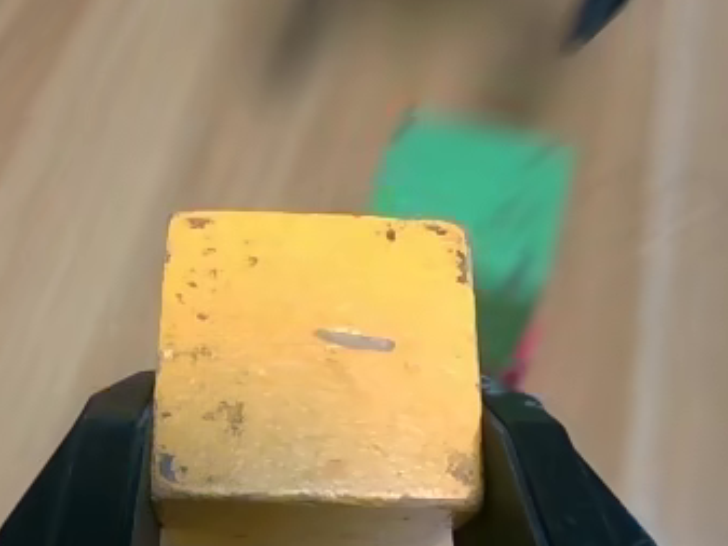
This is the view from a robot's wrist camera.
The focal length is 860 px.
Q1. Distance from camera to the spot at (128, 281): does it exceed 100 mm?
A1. yep

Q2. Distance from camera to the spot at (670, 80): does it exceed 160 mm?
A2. yep

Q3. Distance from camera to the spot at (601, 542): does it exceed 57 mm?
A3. yep

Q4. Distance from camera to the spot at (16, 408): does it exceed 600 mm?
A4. nope

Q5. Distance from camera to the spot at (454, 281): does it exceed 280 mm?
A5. nope

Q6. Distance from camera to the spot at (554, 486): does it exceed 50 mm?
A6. yep

